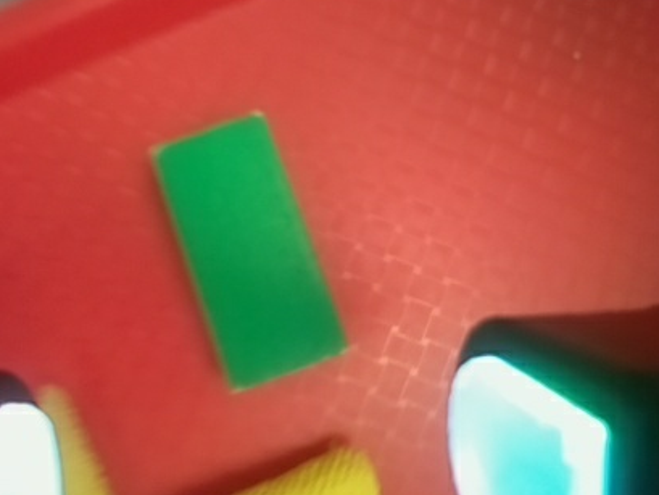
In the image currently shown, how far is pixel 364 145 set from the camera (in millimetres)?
144

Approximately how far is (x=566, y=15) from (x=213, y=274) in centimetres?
12.5

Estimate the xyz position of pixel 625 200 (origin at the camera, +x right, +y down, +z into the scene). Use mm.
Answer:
(82, -13, 154)

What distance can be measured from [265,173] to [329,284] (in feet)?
0.11

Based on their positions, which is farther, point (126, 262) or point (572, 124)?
point (572, 124)

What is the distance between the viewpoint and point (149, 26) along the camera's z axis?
13.4cm

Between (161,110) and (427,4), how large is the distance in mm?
80

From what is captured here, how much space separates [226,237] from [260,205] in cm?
1.1

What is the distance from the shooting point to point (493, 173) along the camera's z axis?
0.15 meters

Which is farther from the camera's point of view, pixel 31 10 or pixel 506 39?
pixel 506 39

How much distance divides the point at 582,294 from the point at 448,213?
4.2cm

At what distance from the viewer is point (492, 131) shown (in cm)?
14.9

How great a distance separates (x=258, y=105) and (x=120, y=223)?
0.158 ft

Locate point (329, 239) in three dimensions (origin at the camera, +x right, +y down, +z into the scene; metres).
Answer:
(0.000, -0.002, 0.140)

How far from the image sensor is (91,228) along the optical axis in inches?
5.18

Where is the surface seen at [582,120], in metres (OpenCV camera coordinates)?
(0.071, -0.035, 0.154)

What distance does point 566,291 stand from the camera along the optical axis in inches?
5.88

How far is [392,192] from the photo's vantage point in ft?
0.47

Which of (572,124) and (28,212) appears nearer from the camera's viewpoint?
(28,212)

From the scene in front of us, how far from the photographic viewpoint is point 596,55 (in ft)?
0.51

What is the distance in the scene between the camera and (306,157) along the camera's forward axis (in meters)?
0.14
